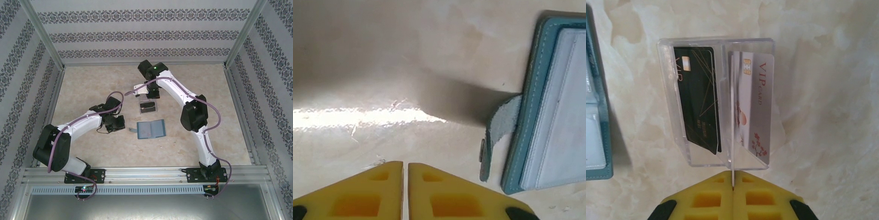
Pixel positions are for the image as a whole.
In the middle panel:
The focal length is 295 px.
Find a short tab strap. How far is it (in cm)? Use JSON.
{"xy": [498, 125], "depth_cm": 14.6}
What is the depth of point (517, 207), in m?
0.065
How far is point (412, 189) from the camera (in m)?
0.072
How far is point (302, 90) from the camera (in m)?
0.116
